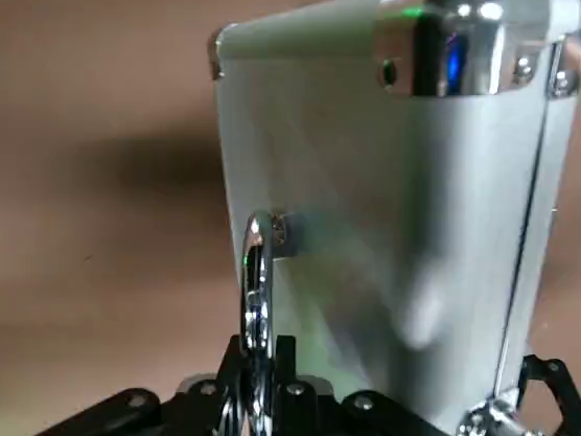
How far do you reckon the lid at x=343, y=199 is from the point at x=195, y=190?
11.0 inches
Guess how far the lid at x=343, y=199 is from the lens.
4.4 inches
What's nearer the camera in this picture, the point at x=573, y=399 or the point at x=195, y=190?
The point at x=573, y=399
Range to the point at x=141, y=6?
12.5 inches
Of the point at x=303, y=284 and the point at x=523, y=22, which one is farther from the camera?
The point at x=303, y=284
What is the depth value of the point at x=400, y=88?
3.3 inches
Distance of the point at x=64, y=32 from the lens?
12.8 inches
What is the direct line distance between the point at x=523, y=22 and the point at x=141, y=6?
12.6 inches
